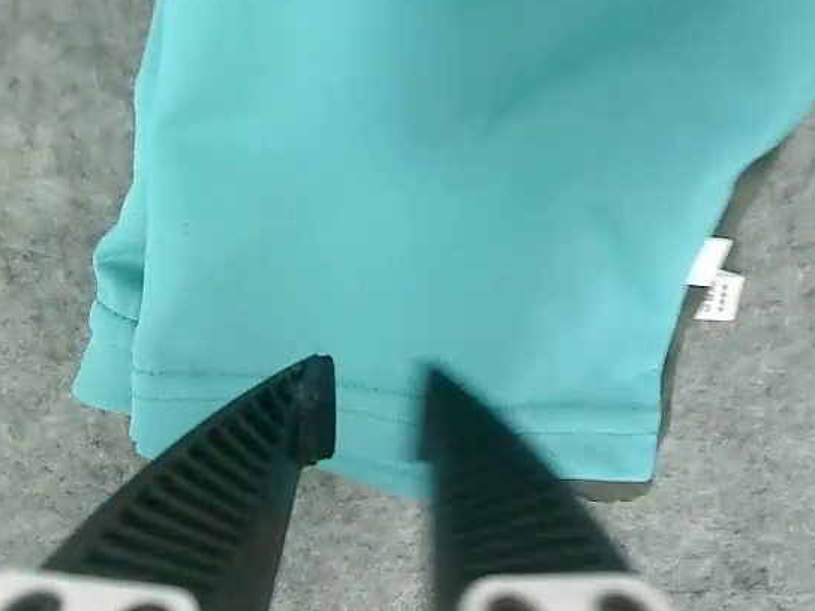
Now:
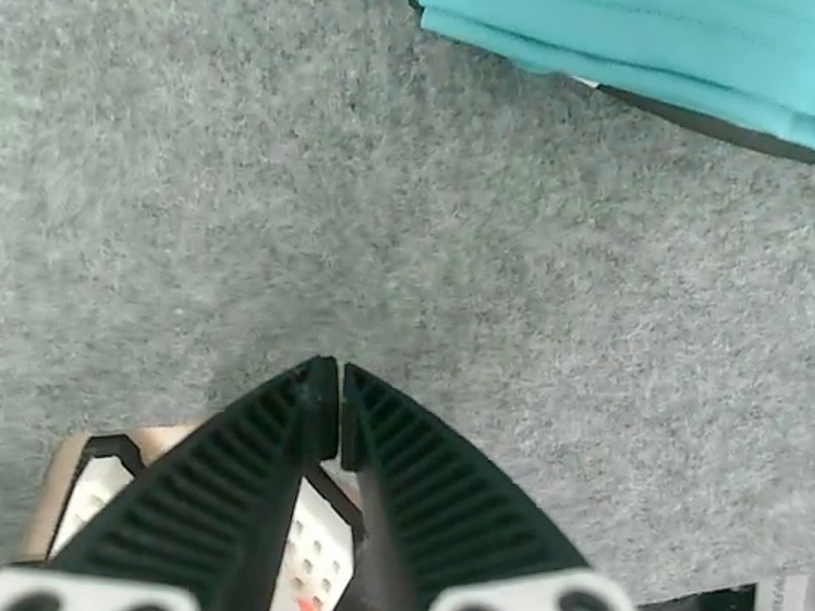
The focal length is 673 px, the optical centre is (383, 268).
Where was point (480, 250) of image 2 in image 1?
hidden
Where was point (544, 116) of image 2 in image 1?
hidden
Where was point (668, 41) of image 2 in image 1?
hidden
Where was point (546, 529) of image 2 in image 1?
on the gripper
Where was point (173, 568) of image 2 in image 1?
on the gripper
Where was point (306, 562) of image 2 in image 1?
out of view
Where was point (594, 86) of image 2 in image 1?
hidden
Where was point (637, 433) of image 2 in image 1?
out of view
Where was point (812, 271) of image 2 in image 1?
hidden
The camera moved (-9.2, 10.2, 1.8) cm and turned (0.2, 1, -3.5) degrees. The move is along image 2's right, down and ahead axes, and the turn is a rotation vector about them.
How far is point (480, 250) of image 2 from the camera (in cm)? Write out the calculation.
Match in image 1: hidden, so can't triangulate
Depth: about 22.0 cm
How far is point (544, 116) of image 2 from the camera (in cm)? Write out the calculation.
Match in image 1: hidden, so can't triangulate
Depth: about 20.7 cm
